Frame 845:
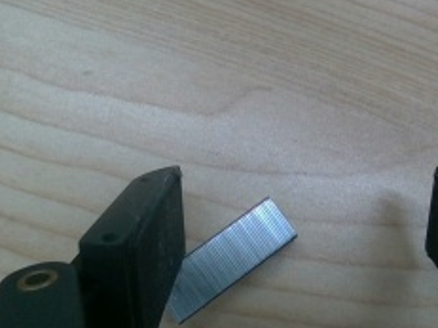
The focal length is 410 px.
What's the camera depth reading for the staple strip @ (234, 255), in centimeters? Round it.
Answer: 10 cm
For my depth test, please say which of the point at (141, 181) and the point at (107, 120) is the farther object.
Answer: The point at (107, 120)
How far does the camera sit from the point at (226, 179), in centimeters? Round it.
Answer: 11 cm
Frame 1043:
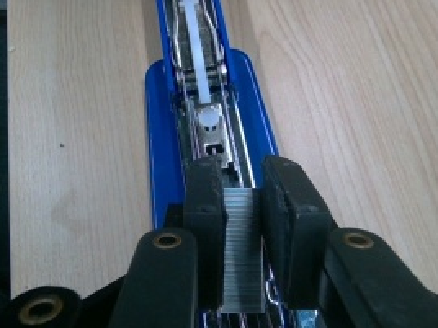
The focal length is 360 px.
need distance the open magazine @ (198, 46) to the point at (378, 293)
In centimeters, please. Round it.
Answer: 11 cm
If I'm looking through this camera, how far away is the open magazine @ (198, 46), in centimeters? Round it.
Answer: 14 cm
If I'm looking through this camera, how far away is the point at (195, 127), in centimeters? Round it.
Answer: 13 cm
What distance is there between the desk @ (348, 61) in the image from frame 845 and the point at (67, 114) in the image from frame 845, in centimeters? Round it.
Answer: 8 cm
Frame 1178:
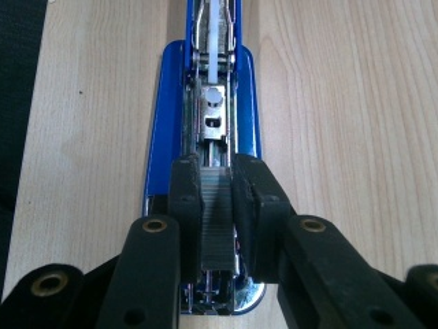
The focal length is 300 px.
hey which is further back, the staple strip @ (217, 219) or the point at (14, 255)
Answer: The point at (14, 255)
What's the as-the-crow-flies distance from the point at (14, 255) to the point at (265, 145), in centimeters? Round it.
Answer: 13 cm
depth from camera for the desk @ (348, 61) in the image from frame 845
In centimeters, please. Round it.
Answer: 12 cm
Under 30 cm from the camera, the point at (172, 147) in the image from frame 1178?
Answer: Yes
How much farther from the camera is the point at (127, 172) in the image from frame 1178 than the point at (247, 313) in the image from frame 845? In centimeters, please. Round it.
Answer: 4 cm
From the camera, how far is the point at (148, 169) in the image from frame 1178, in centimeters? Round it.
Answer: 14 cm
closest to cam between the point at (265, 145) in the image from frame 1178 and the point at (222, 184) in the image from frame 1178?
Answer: The point at (222, 184) in the image from frame 1178
